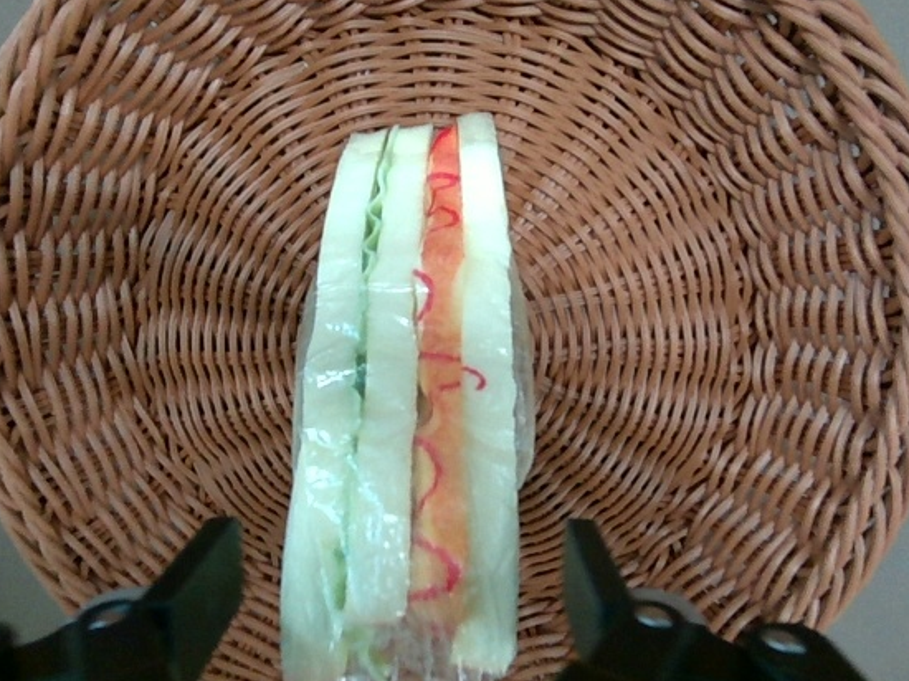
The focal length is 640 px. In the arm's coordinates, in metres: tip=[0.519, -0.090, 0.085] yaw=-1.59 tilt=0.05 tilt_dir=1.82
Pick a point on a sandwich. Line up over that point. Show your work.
Sandwich: at (405, 423)
Where the gripper would land: (406, 537)
Error right in the image ≈ 0.003 m
Error up in the image ≈ 0.036 m
Image right, in the arm's axes = (cos(yaw), sin(yaw)) = (cos(-1.59), sin(-1.59)) = (-0.019, -1.000)
Image up, in the arm's axes = (-sin(yaw), cos(yaw)) = (1.000, -0.019)
Move = error right · image right + error up · image up = 0.003 · (-0.019, -1.000) + 0.036 · (1.000, -0.019) = (0.036, -0.004) m
Goal = tip + move = (0.519, -0.090) + (0.036, -0.004) = (0.555, -0.094) m
Length of the move = √(0.036² + (-0.004)²) = 0.036 m
Lined up to begin with (within 0.02 m)? 0.036 ≥ 0.02, so no
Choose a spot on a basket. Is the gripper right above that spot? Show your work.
Basket: at (714, 225)
Where the gripper would land: (406, 537)
Error right in the image ≈ 0.098 m
Error up in the image ≈ 0.077 m
Image right, in the arm's axes = (cos(yaw), sin(yaw)) = (cos(-1.59), sin(-1.59)) = (-0.019, -1.000)
Image up, in the arm's axes = (-sin(yaw), cos(yaw)) = (1.000, -0.019)
Move = error right · image right + error up · image up = 0.098 · (-0.019, -1.000) + 0.077 · (1.000, -0.019) = (0.075, -0.099) m
Goal = tip + move = (0.519, -0.090) + (0.075, -0.099) = (0.594, -0.189) m
Length of the move = √(0.075² + (-0.099)²) = 0.124 m
Lined up (within 0.02 m)? 0.124 ≥ 0.02, so no
